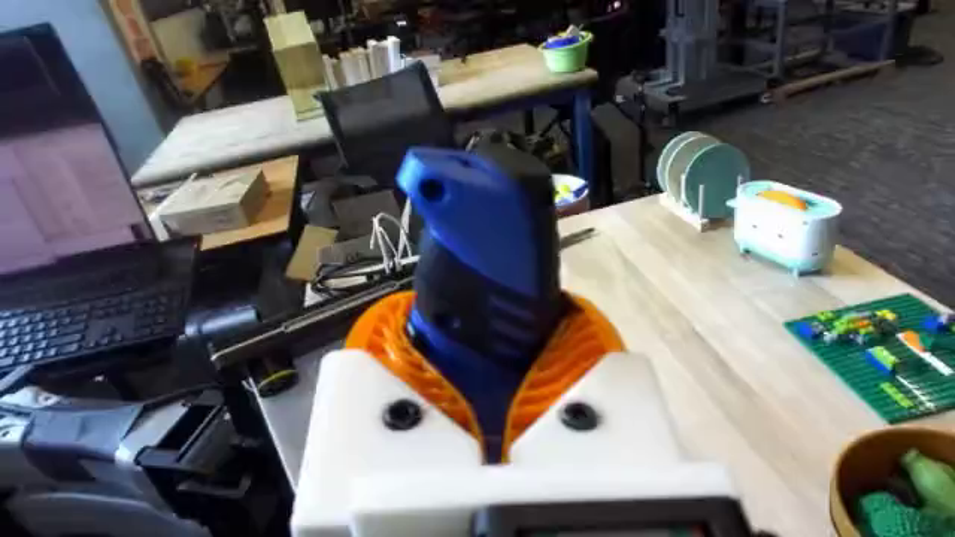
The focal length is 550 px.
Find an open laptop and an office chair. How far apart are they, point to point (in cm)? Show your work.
Open laptop: pixel (90, 284), depth ≈ 96.0 cm
Office chair: pixel (379, 111), depth ≈ 198.8 cm
Difference in the image plane ≈ 66.6 cm
Depth difference = 198.8 - 96.0 = 102.8 cm
Total distance = √(difference in the image plane² + depth difference²) = √(66.6² + 102.8²) = 122.5 cm
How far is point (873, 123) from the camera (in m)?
3.189
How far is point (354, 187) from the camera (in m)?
1.898
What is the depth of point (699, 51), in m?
3.667
